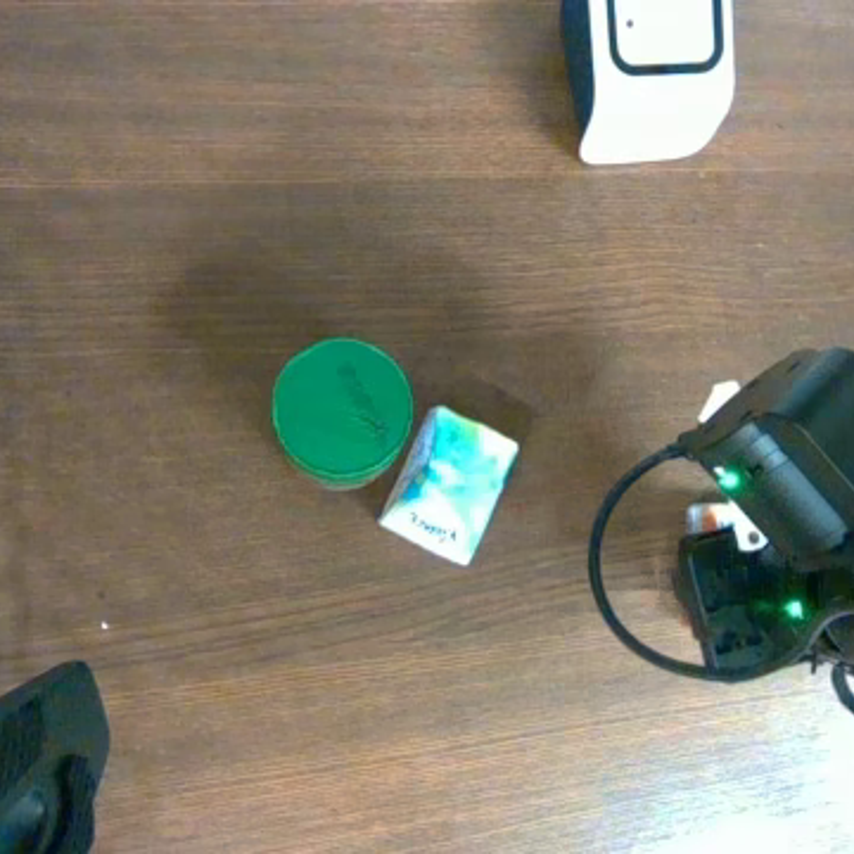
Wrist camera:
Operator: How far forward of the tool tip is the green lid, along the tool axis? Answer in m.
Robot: roughly 0.260 metres
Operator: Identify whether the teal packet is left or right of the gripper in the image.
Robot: left
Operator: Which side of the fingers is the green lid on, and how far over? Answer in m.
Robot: 0.069 metres left
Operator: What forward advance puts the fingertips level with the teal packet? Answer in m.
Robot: roughly 0.290 metres
